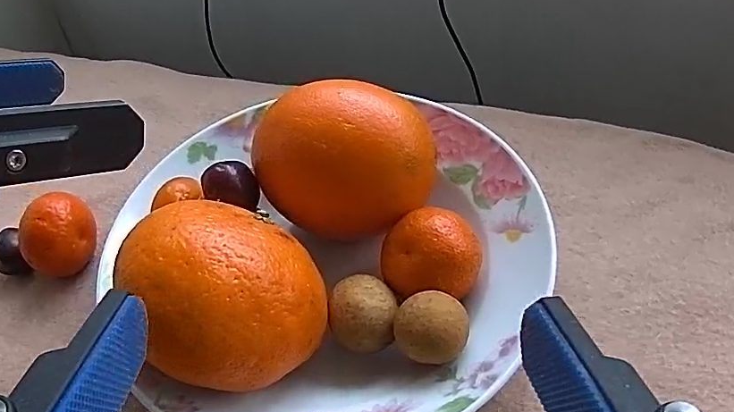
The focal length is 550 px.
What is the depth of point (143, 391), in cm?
16.4
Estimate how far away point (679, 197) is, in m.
0.23
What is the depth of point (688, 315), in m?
0.18
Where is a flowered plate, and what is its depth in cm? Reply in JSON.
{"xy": [343, 409], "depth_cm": 16.7}
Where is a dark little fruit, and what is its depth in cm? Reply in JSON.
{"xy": [224, 180], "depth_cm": 21.4}
